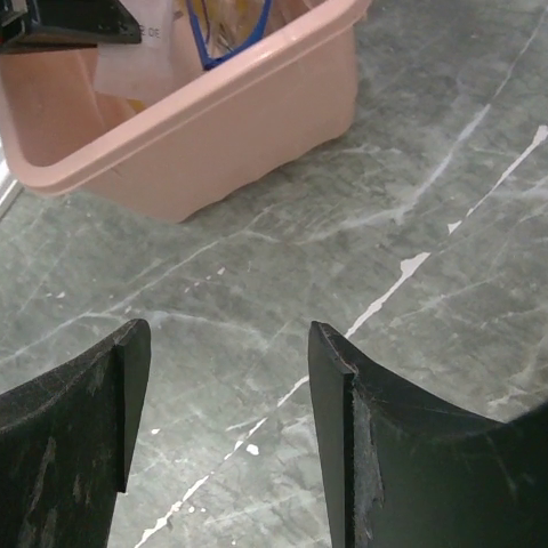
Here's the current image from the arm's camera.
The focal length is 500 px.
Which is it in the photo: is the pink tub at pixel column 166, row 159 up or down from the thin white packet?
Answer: down
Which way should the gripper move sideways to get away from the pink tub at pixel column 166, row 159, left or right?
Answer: right
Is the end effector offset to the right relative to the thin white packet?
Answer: yes
